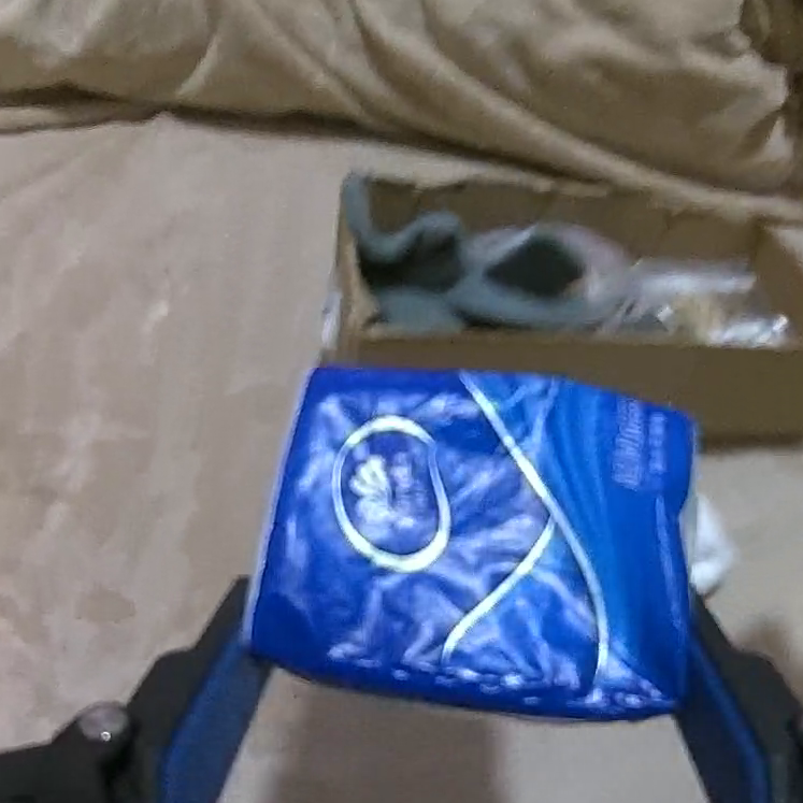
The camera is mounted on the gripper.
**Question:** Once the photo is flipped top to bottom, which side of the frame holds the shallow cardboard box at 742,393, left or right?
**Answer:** right

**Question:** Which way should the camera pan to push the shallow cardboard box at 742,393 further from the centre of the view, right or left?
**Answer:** left

